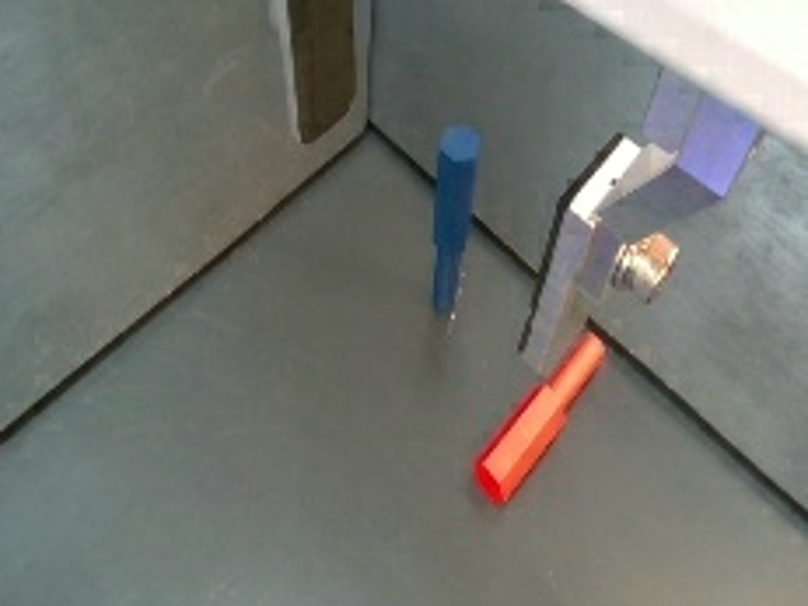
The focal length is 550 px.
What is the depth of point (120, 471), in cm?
31.1
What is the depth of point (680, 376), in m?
0.322
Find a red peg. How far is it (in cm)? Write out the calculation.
Position in the image: (540, 422)
Edge pixels: (484, 489), (600, 344)
Apparent span = sqrt((600 - 484)^2 + (489 - 344)^2) = 186 px
True span ≈ 9.9 cm
Depth = focal length * true span / apparent span = 550 * 9.9 / 186 = 29.3 cm
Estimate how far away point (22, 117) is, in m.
0.313
